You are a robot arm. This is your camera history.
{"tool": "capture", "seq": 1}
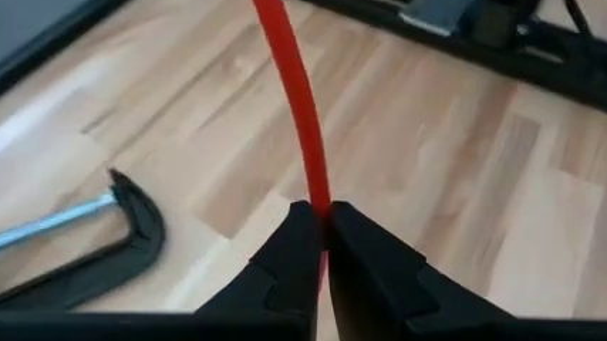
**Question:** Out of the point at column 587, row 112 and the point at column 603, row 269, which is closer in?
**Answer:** The point at column 603, row 269.

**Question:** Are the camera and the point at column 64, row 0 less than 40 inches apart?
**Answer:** No.

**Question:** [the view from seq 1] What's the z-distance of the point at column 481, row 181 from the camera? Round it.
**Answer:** 15 inches.

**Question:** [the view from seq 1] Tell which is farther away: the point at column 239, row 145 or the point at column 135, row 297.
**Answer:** The point at column 239, row 145.

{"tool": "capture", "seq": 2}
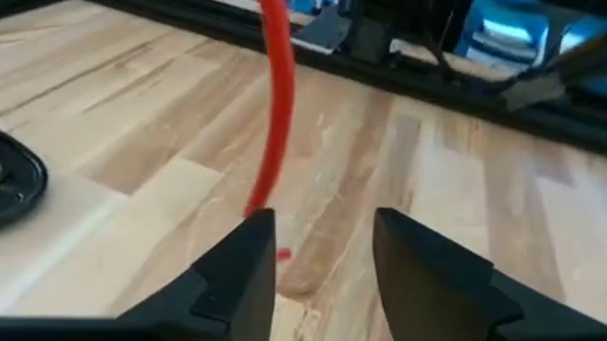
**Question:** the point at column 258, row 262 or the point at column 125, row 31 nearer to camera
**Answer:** The point at column 258, row 262.

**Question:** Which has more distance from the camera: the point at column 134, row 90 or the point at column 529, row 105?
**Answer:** The point at column 529, row 105.

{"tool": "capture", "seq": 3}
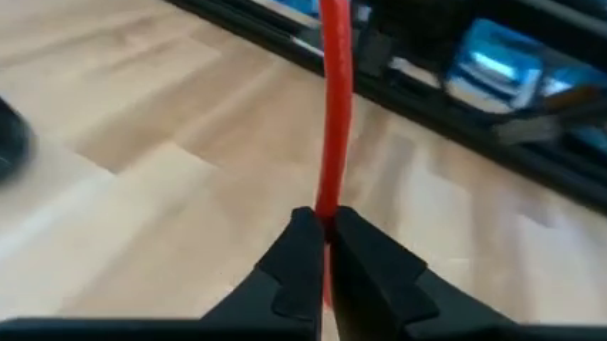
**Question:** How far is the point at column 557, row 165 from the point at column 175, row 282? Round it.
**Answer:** 16 inches.

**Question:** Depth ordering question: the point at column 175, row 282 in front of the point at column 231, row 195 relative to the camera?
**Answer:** Yes.

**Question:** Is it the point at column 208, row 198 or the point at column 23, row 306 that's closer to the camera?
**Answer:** The point at column 23, row 306.

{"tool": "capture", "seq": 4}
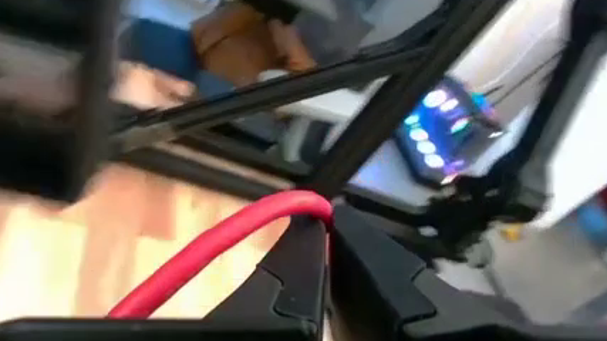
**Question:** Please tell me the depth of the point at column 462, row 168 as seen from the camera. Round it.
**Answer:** 110 inches.

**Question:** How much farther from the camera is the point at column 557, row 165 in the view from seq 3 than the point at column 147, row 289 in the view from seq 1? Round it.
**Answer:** 7 inches.

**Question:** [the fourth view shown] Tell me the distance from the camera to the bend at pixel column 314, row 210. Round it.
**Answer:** 4 inches.

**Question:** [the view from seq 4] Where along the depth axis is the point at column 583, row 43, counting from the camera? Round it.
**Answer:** 23 inches.

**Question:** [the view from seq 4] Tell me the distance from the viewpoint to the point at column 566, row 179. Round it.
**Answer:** 122 inches.

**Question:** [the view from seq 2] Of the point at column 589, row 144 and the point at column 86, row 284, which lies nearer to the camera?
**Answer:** The point at column 86, row 284.

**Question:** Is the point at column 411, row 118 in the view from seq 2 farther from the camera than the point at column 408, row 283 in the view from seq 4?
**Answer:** Yes.

